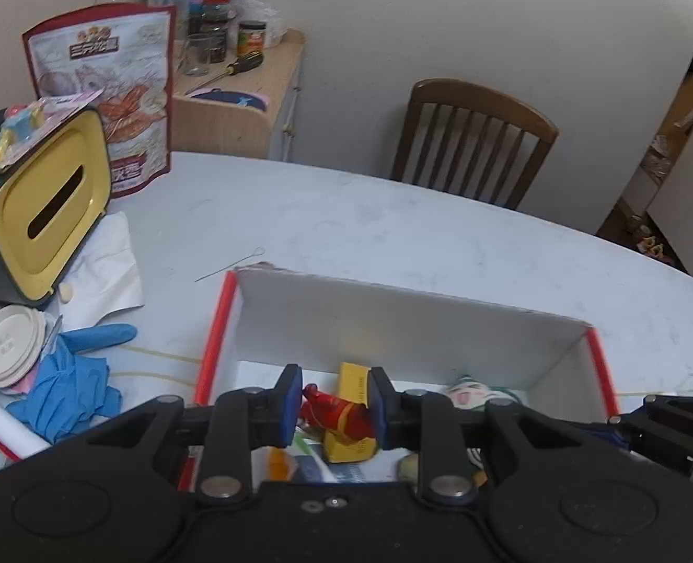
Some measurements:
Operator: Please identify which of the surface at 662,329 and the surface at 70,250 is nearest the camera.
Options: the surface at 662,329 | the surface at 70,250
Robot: the surface at 70,250
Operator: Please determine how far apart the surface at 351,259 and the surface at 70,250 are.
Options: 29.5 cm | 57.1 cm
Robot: 29.5 cm
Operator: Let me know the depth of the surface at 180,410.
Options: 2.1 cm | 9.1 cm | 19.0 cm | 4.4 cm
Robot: 9.1 cm
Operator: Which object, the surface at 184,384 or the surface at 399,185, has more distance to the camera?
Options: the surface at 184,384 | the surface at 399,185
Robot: the surface at 399,185
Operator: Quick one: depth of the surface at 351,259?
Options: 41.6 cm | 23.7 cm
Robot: 41.6 cm
